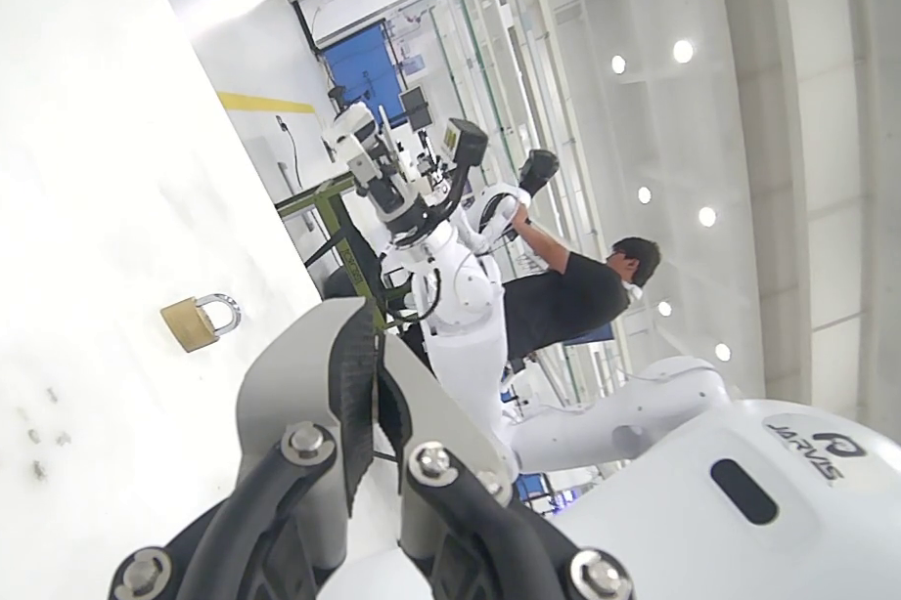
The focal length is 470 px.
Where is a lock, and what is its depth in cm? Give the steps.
Position in the image: (188, 319)
Endpoints: (195, 298), (212, 343)
Size in the image = √((212 - 195)² + (343 - 298)²) = 48 px
Actual size ≈ 4.2 cm
Distance = focal length × actual size / size in the image = 470 × 4.2 / 48 = 41.1 cm
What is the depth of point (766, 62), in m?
3.225
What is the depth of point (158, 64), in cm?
54.2
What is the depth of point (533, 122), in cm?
540.5
